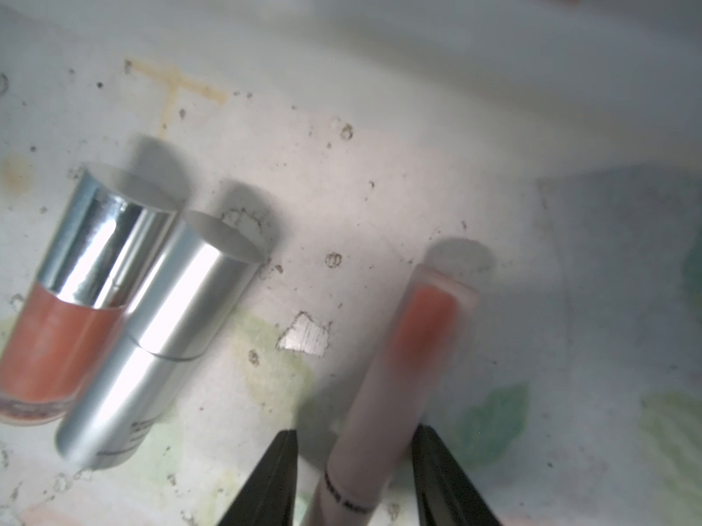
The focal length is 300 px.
the orange gloss tube at 54,336 distance from the spot at 271,302 ... 6.0cm
the silver tube at 159,341 depth ... 7.8cm
the spot at 313,41 depth estimate ... 8.8cm
